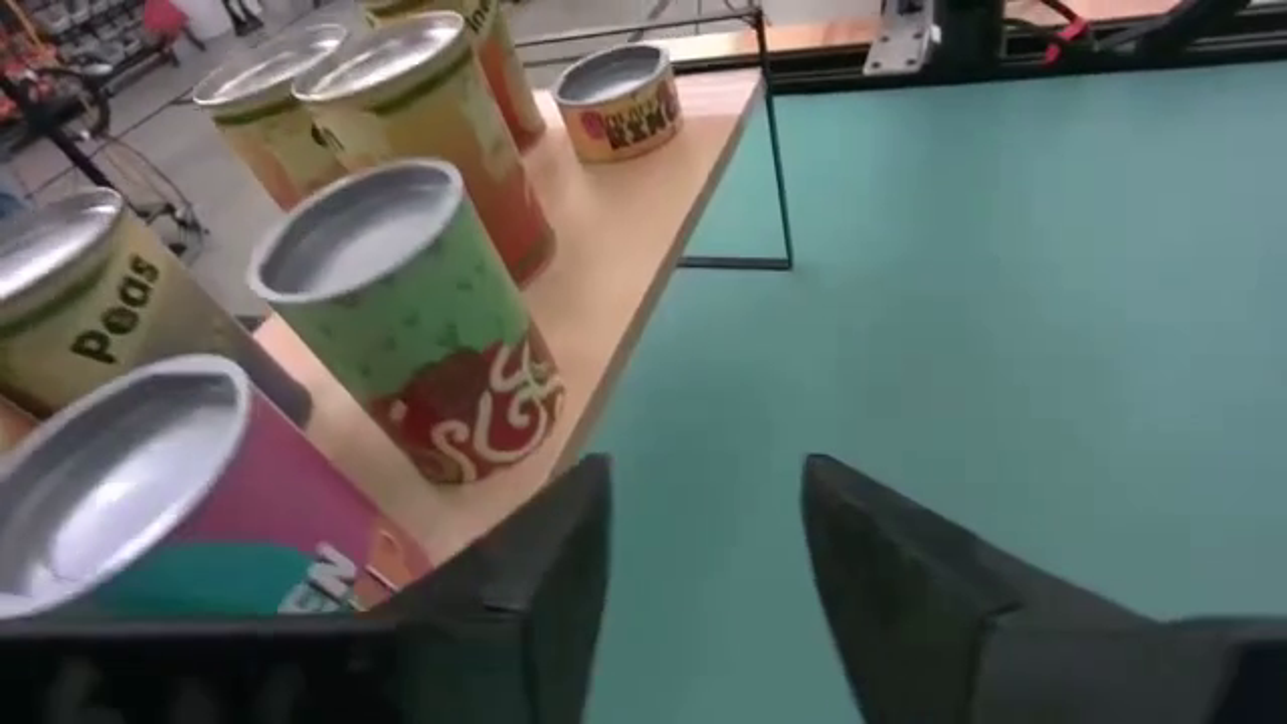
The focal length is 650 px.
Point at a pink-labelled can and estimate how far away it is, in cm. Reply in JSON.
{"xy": [181, 511], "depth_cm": 12.0}
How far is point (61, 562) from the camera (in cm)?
13.3
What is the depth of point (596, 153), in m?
0.338
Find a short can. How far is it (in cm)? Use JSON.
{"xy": [614, 91], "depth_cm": 33.7}
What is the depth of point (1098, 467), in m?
0.315
